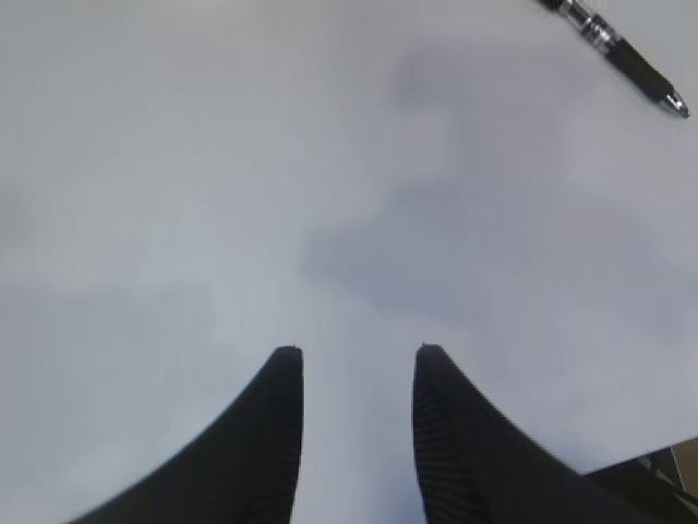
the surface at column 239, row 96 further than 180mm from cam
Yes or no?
Yes
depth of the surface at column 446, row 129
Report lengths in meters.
0.277m
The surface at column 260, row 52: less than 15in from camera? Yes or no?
Yes
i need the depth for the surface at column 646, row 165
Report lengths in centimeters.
28.1cm
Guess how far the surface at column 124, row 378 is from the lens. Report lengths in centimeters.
24.3cm
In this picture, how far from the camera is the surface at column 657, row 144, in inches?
11.2in
